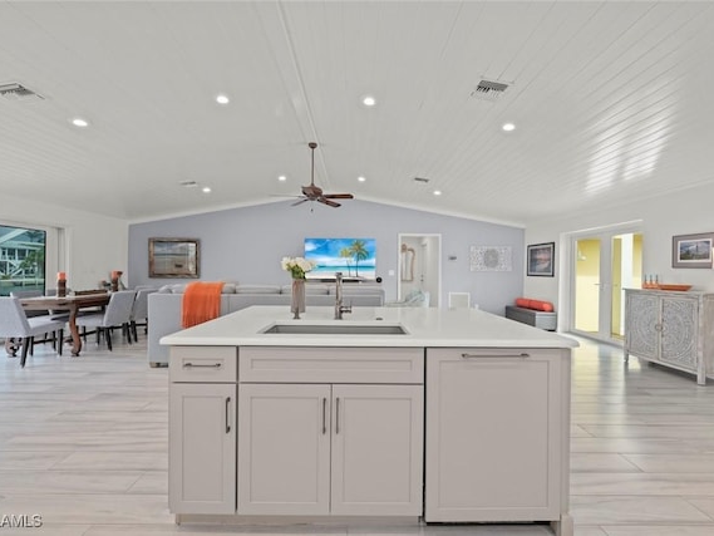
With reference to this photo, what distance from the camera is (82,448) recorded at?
2.68 m

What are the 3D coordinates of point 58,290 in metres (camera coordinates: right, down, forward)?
(-4.00, 0.30, 5.56)

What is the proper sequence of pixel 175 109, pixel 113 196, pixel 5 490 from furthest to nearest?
pixel 113 196 → pixel 175 109 → pixel 5 490

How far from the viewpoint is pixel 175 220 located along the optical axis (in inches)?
365

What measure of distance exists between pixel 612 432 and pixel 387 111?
132 inches

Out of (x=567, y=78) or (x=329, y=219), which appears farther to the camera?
(x=329, y=219)

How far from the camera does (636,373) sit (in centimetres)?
477

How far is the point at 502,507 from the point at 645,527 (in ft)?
2.31

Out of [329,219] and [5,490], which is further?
[329,219]

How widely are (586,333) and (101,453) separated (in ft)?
24.0

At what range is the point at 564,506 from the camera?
6.02 ft

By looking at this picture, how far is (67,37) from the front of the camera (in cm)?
280

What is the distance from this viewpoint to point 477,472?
1.84m

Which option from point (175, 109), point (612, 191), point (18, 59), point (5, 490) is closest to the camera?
point (5, 490)

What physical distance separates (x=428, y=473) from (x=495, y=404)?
0.42m

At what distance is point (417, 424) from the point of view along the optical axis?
1.84 metres

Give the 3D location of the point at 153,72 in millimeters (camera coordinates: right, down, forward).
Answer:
(-1658, -1597, 3382)

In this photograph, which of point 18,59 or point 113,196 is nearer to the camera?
point 18,59

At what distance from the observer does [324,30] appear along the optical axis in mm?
2882

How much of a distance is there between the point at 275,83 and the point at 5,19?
1.88 metres

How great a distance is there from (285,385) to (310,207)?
7.69 meters

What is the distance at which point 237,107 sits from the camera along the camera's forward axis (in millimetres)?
4228

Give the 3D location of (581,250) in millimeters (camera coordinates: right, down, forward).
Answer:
(4027, -316, 7452)
